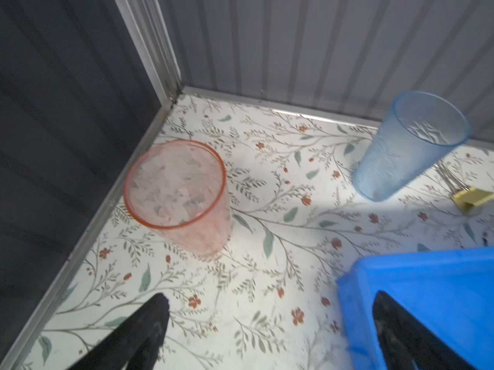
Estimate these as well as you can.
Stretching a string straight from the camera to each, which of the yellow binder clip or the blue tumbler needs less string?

The blue tumbler.

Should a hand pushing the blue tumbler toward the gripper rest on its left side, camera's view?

No.

